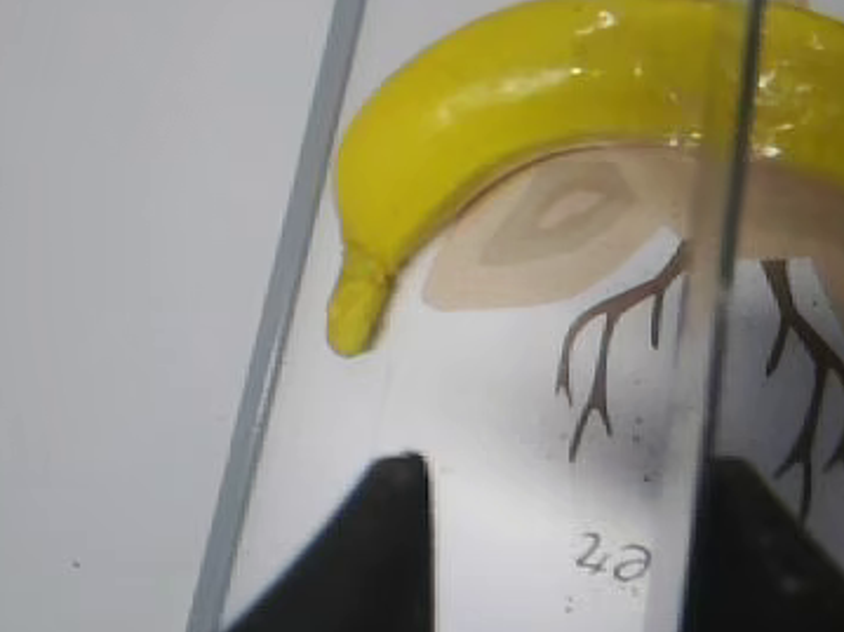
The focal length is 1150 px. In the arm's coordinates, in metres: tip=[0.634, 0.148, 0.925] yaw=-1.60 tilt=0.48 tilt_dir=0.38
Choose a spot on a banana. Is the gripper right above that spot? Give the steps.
Banana: at (560, 74)
Spot straight below the gripper: (677, 434)
Error right in the picture ~ -0.022 m
Error up in the picture ~ 0.078 m
Picture right, in the arm's axes = (cos(yaw), sin(yaw)) = (cos(-1.60), sin(-1.60)) = (-0.029, -1.000)
Picture up, in the arm's axes = (-sin(yaw), cos(yaw)) = (1.000, -0.029)
Move = error right * picture right + error up * picture up = -0.022 * (-0.029, -1.000) + 0.078 * (1.000, -0.029) = (0.079, 0.020) m
Target = tip + move = (0.634, 0.148) + (0.079, 0.020) = (0.713, 0.168) m
Length of the move = sqrt(0.079**2 + 0.020**2) = 0.081 m
Lined up (within 0.02 m)? 0.081 >= 0.02, so no
